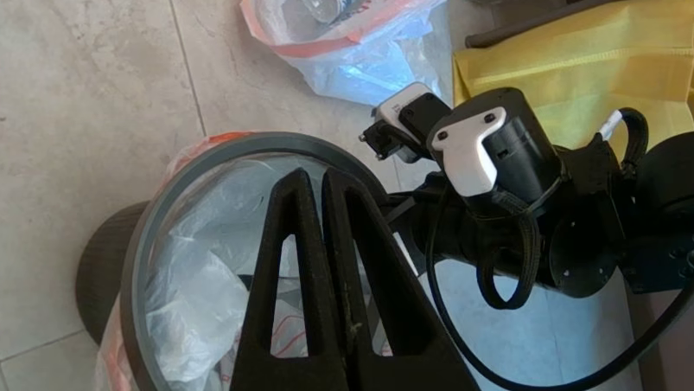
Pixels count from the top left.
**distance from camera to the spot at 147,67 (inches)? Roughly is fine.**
About 27 in.

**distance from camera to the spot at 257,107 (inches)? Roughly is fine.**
About 30 in.

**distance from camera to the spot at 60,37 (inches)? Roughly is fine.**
About 24 in.

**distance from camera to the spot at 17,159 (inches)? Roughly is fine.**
About 23 in.

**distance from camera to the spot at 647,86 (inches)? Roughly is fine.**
About 31 in.

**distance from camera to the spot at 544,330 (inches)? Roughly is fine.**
About 43 in.

